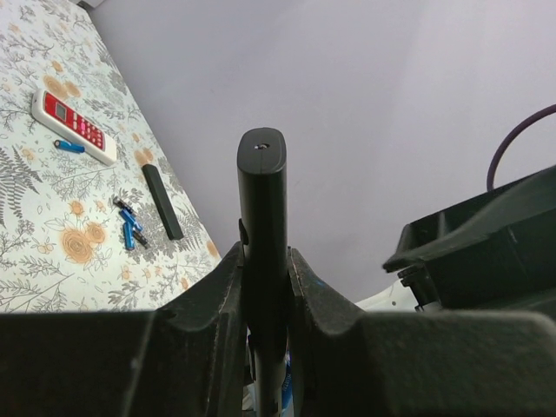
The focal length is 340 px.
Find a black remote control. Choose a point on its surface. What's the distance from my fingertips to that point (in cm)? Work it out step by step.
Where the fingertips would meet: pixel (268, 252), depth ≈ 14.9 cm
Black remote control: pixel (151, 173), depth ≈ 63.4 cm
Ahead = object depth − fingertip depth = 63.4 − 14.9 = 48.5 cm
Right of the fingertips ≈ -22.2 cm
Down from the fingertips ≈ -8.9 cm
Total distance = √(ahead² + right² + down²) = √(48.5² + (-22.2)² + (-8.9)²) = 54.1 cm
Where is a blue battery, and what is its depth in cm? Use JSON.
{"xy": [128, 232], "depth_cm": 49.1}
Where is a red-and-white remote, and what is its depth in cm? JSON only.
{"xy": [49, 110], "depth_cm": 44.0}
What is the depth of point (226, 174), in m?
0.792
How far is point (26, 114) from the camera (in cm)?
42.4
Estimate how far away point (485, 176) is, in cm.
71.8
